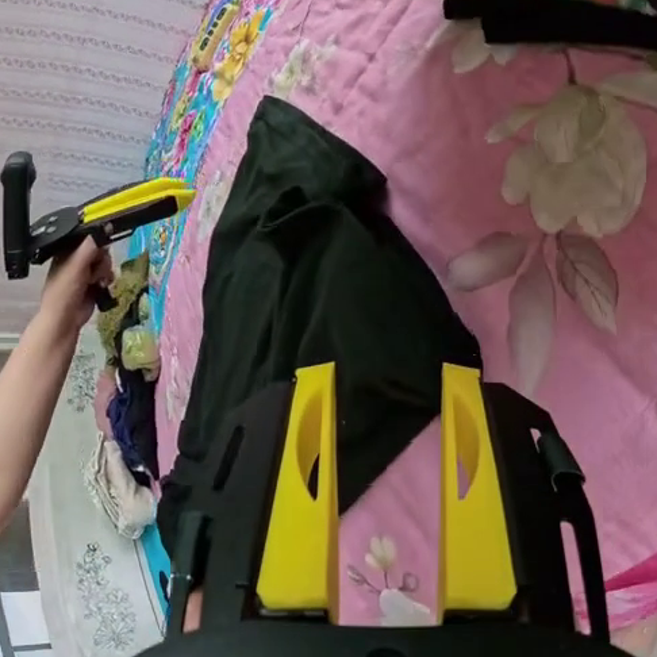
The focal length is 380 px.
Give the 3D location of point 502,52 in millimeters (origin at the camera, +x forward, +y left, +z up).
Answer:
(220, -118, 209)

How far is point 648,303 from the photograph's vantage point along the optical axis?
0.472 feet

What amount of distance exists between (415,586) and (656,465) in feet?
0.691

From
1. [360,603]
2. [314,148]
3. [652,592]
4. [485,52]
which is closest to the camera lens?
[652,592]

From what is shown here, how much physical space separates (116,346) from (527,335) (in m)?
1.284

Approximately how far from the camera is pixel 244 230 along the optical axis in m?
0.535

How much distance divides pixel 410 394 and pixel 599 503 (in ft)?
0.464

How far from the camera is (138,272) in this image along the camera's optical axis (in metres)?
1.272

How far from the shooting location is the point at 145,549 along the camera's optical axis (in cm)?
147.3

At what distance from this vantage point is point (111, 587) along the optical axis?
1291 mm

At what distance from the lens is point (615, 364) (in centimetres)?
15.7

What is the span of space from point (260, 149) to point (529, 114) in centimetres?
40.1

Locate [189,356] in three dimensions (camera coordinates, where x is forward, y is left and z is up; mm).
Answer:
(814, 308, -56)

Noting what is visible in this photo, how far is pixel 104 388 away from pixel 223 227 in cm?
143.2

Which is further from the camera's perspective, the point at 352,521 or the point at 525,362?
the point at 352,521

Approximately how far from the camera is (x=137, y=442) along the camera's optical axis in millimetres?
1188

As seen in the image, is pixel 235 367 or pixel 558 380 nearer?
pixel 558 380

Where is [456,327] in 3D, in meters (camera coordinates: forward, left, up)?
(0.236, -0.083, 0.001)

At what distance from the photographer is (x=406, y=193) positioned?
28.8 cm

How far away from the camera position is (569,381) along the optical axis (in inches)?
6.94

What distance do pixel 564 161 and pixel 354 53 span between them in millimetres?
313

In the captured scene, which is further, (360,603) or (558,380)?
(360,603)

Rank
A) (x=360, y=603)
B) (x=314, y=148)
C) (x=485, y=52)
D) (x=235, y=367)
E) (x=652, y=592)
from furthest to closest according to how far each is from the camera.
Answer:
(x=235, y=367) → (x=314, y=148) → (x=360, y=603) → (x=485, y=52) → (x=652, y=592)
